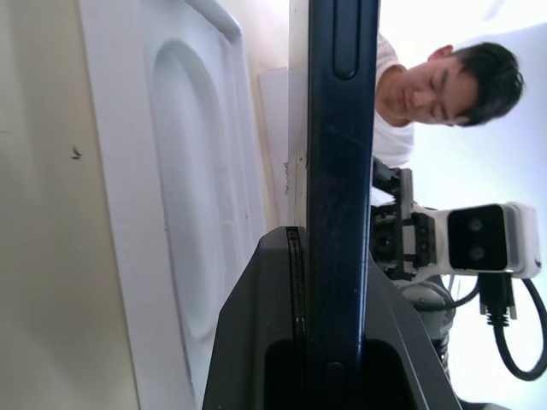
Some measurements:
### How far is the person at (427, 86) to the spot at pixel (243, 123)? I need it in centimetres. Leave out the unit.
74.1

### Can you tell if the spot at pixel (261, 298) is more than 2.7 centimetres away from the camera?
yes

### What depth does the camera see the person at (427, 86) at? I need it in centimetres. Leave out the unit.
81.3

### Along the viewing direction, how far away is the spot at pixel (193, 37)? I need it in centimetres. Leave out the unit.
17.6

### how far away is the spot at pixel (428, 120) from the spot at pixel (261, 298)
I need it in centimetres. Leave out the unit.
90.6

